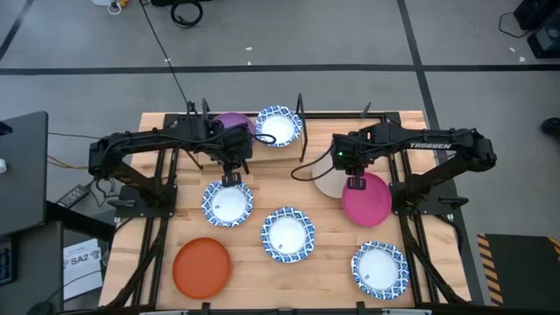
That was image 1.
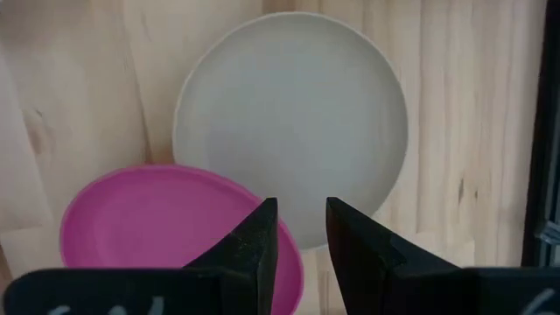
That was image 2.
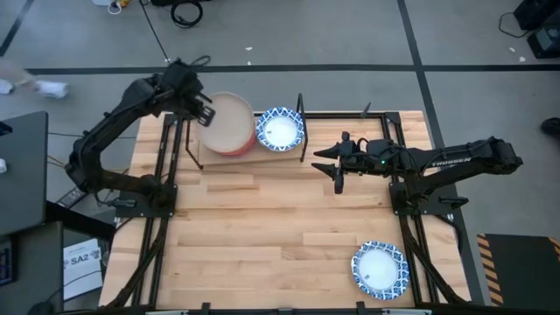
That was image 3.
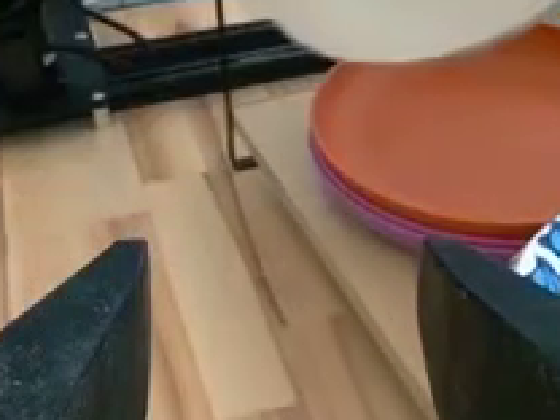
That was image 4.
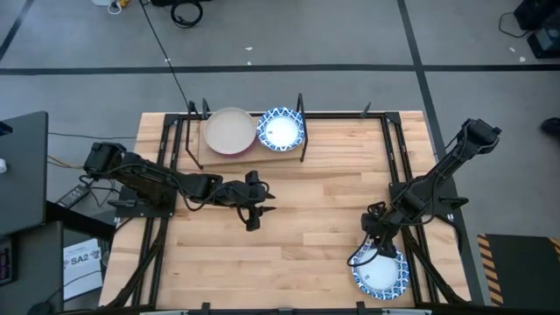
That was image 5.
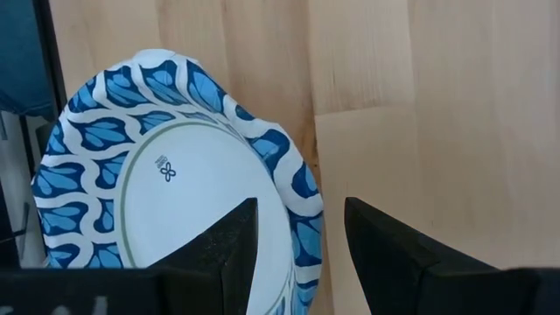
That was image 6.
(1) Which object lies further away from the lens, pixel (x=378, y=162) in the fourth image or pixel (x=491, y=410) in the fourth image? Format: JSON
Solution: {"value": "pixel (x=378, y=162) in the fourth image"}
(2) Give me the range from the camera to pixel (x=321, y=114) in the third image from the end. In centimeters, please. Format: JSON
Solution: {"value_cm": 49.1}
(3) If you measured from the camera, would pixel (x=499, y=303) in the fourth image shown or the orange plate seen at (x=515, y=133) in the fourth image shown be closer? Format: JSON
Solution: {"value": "pixel (x=499, y=303) in the fourth image shown"}
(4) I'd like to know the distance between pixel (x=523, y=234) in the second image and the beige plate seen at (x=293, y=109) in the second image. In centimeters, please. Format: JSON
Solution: {"value_cm": 31.3}
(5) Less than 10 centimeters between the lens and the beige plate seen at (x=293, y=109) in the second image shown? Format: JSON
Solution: {"value": false}
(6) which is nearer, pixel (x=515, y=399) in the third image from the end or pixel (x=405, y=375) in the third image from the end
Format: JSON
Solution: {"value": "pixel (x=515, y=399) in the third image from the end"}
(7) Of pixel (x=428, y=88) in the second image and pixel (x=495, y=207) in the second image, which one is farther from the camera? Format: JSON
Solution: {"value": "pixel (x=495, y=207) in the second image"}
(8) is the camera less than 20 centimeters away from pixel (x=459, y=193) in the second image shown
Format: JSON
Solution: {"value": false}
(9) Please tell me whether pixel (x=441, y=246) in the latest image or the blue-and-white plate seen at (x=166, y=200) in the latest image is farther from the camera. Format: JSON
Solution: {"value": "blue-and-white plate seen at (x=166, y=200) in the latest image"}
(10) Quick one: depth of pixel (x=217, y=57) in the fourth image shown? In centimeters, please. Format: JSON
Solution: {"value_cm": 70.2}
